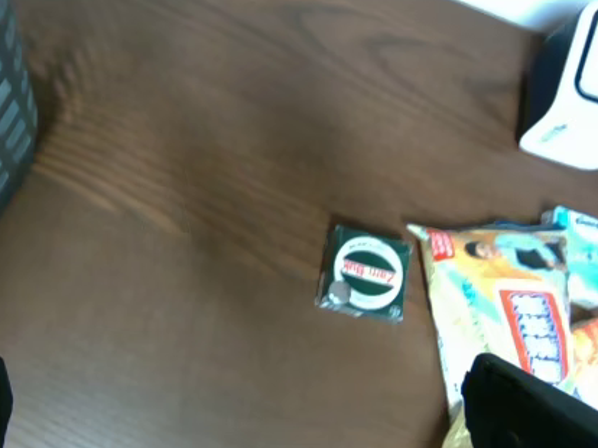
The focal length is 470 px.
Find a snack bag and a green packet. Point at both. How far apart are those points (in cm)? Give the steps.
Snack bag: pixel (494, 265), depth: about 34.6 cm
Green packet: pixel (366, 259), depth: about 36.2 cm
Difference across the image: about 9.1 cm
Depth difference = 36.2 - 34.6 = 1.6 cm
Total distance = sqrt(difference across the image^2 + depth difference^2) = sqrt(9.1^2 + 1.6^2) = 9.2 cm
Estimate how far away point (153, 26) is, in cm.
43.5
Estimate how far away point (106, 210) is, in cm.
37.6
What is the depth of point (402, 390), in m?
0.36
